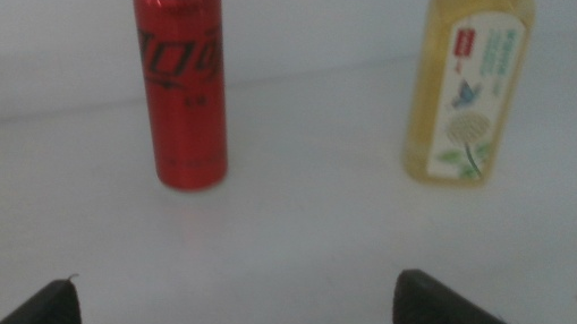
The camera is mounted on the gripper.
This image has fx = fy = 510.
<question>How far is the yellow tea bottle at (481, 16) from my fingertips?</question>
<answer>I estimate 0.283m.</answer>
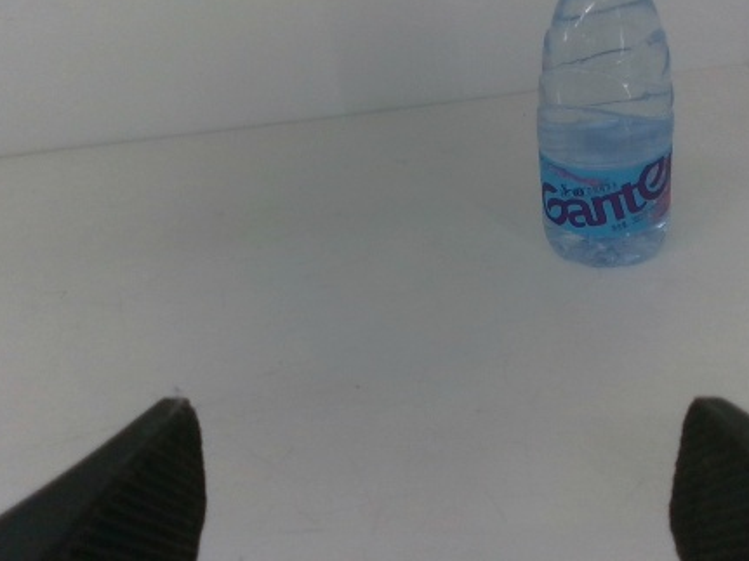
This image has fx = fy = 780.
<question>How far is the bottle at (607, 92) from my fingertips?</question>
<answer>I estimate 0.282m.</answer>
